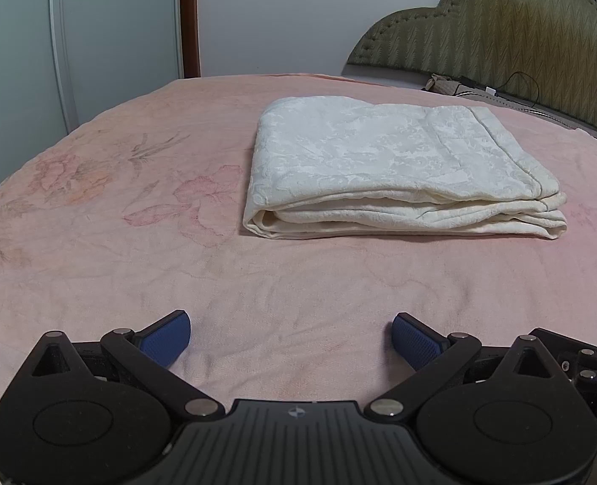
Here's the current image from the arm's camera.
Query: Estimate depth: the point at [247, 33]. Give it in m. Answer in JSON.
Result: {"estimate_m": 1.25}
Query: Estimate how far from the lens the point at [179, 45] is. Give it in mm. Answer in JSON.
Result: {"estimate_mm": 1185}
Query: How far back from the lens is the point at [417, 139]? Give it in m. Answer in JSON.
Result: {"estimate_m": 0.27}
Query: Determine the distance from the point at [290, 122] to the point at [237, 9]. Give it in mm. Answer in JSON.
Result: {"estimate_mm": 1389}
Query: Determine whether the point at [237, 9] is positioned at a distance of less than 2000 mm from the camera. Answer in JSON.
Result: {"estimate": true}
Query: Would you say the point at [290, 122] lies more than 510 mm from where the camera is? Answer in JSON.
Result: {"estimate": false}
